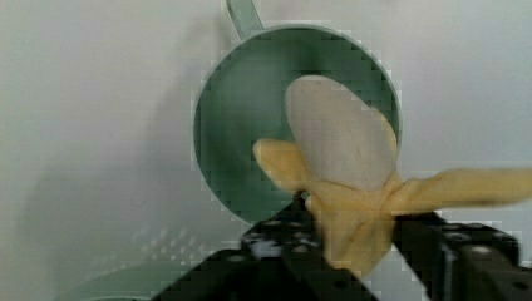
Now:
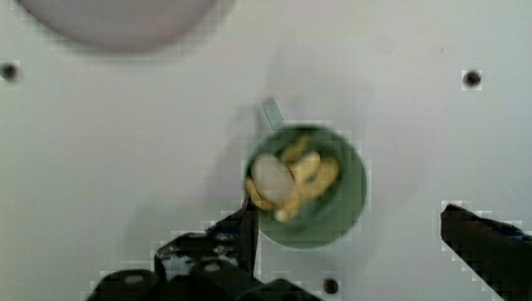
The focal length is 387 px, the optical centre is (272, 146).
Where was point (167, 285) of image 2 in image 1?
on the gripper
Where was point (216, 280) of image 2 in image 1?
on the gripper
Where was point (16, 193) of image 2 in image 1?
out of view
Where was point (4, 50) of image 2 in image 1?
out of view
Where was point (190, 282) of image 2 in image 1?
on the gripper
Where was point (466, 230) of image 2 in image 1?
on the gripper
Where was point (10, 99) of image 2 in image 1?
out of view
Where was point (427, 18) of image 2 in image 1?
out of view
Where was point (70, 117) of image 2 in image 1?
out of view
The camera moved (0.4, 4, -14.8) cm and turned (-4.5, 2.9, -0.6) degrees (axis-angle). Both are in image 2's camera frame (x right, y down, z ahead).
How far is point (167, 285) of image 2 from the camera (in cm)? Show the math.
Match in image 1: it moves with the camera, so can't triangulate
Depth ≈ 10.1 cm
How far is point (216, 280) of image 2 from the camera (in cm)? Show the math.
Match in image 1: it moves with the camera, so can't triangulate
Depth ≈ 9.5 cm
